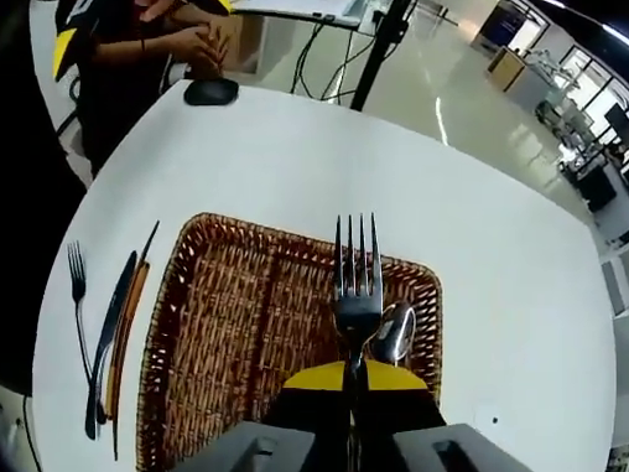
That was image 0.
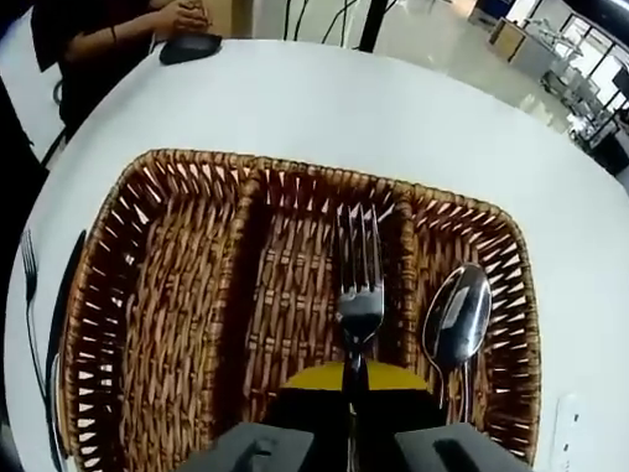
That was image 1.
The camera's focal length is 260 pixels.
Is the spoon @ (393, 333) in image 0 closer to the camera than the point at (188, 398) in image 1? No.
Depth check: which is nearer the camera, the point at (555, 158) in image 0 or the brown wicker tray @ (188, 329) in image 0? brown wicker tray @ (188, 329) in image 0
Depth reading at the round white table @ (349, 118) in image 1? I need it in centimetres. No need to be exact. 24
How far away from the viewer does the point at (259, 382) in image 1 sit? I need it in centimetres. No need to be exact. 13
